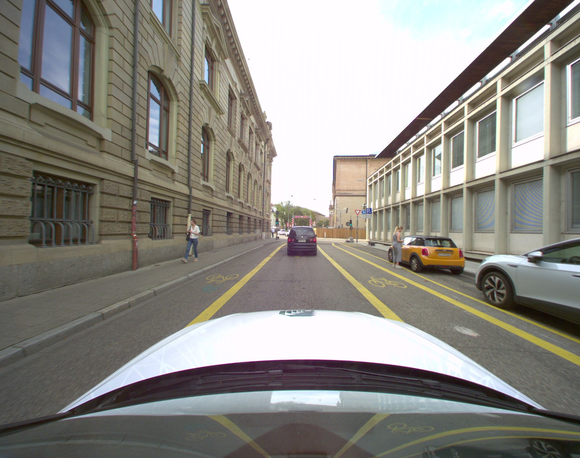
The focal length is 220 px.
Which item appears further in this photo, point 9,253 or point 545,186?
point 545,186

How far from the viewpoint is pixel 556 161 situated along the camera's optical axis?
762 centimetres

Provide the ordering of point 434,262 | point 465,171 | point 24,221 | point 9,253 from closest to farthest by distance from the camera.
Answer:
1. point 9,253
2. point 24,221
3. point 434,262
4. point 465,171

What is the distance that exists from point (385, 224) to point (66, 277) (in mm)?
23880

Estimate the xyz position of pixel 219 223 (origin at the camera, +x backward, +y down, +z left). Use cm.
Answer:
(-1501, -29, 514)

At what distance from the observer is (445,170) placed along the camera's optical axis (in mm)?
13710

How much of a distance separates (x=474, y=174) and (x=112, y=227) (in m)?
16.2

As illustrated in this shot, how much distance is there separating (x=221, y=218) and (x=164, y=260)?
22.2ft

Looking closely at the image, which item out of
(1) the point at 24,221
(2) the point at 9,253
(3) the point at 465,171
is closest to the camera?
(2) the point at 9,253

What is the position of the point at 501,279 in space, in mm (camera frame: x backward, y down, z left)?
(-4500, 1054, -4296)

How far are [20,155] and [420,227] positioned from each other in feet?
66.0

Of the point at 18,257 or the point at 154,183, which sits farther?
the point at 154,183

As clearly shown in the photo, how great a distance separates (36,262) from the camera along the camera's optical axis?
4.47 metres

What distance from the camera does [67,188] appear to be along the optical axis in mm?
5297

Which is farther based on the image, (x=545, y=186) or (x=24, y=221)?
(x=545, y=186)

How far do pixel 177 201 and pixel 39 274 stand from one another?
18.7 feet

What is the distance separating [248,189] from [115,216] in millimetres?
18679

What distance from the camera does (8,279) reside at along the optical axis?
4044 millimetres

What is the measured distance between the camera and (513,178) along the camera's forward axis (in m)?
9.50

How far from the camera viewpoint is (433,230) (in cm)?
1516

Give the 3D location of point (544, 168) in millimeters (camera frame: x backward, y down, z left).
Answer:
(-7957, -2155, -9197)

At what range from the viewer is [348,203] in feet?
160

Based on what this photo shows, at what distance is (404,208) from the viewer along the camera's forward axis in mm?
19515
